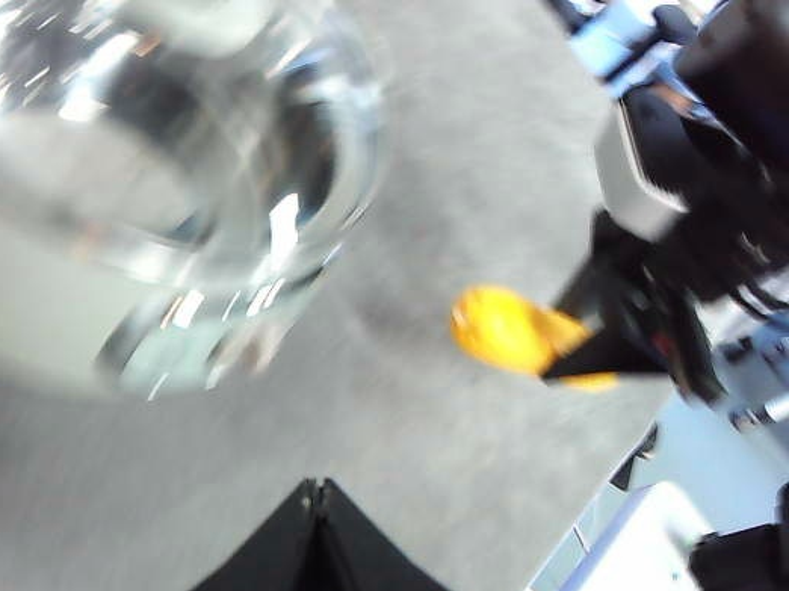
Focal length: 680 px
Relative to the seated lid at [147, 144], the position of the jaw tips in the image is lower.
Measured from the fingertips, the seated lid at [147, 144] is 37 cm away.
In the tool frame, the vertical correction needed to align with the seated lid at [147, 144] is 5 cm up.
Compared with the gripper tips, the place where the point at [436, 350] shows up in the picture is higher.
